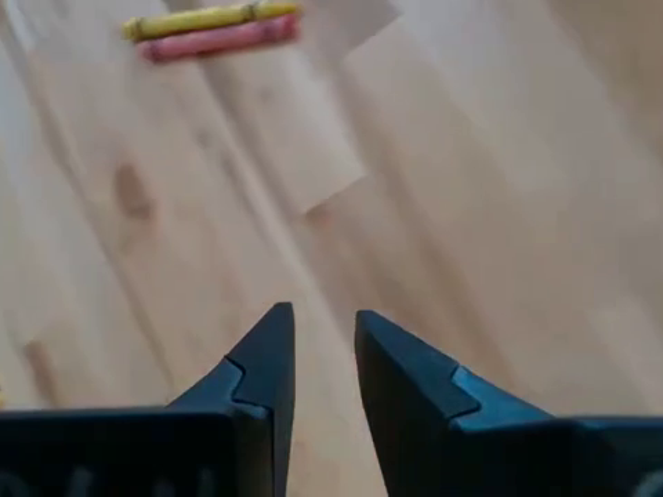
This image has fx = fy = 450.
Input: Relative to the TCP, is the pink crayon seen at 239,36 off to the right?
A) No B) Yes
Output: A
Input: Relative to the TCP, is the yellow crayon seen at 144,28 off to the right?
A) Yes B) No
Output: B
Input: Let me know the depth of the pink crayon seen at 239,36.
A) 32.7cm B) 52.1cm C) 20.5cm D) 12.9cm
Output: C
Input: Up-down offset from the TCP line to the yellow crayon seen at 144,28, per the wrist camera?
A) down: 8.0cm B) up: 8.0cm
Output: B
